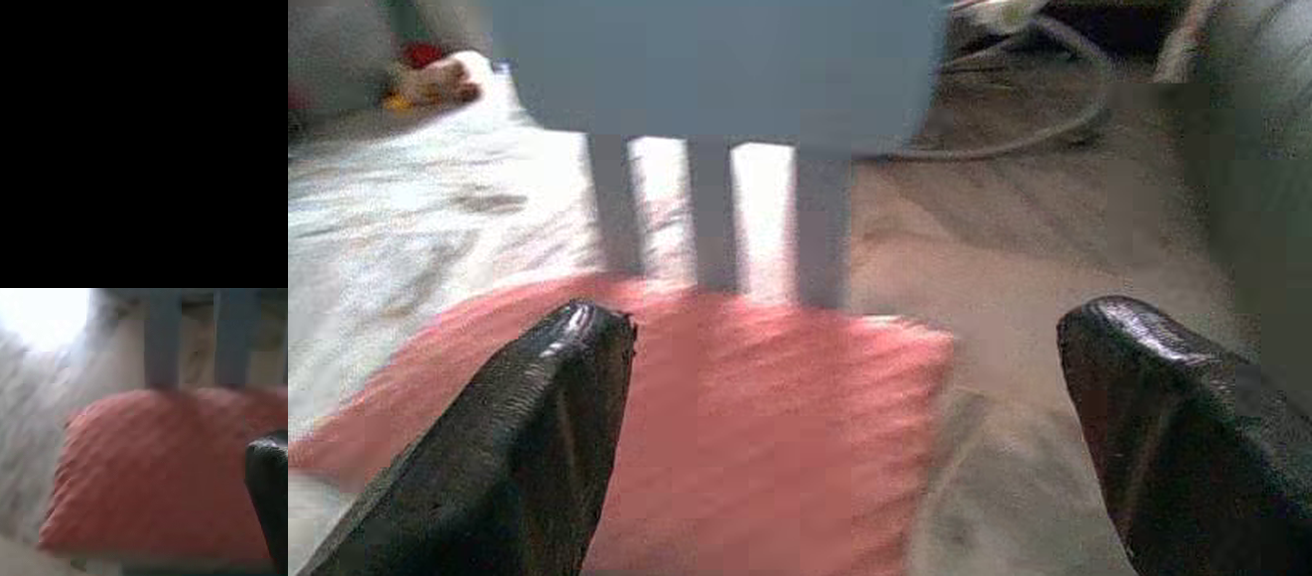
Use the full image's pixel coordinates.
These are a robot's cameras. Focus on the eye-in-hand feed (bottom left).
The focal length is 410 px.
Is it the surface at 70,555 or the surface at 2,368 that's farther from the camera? surface at 2,368
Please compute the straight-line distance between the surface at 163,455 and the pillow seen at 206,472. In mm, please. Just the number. 48
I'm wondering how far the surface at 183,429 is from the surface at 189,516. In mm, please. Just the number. 103
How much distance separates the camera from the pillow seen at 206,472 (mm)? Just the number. 424
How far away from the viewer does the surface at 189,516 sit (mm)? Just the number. 401
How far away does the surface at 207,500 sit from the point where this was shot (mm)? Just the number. 408
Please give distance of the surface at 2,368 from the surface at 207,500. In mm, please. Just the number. 914
